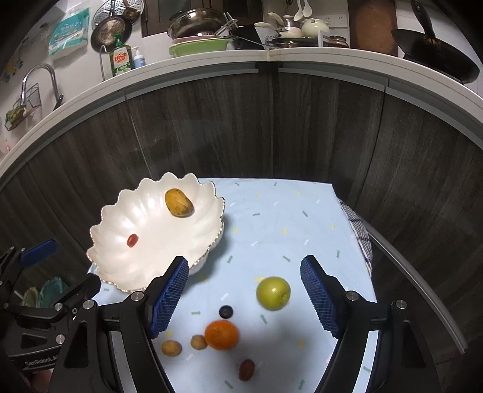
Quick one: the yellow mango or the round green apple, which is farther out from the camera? The yellow mango.
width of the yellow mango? 4.9 centimeters.
